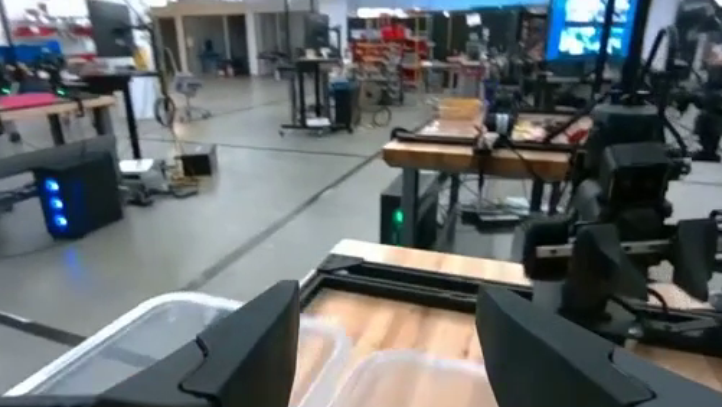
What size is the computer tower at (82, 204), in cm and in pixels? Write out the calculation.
Physical span ≈ 47.4 cm
Edge pixels: (72, 161), (89, 232)
Span in the image = √((89 − 72)² + (232 − 161)²) = 73 px
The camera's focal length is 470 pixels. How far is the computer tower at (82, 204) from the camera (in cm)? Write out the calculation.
Depth = focal length × physical span ÷ span in the image = 470 × 47.4 ÷ 73 = 305.2 cm
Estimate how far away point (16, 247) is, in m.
2.879
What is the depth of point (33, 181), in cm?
313.4
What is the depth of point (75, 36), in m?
3.811
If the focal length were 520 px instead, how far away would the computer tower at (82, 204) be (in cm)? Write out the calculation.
Depth = focal length × physical span ÷ span in the image = 520 × 47.4 ÷ 73 = 337.6 cm
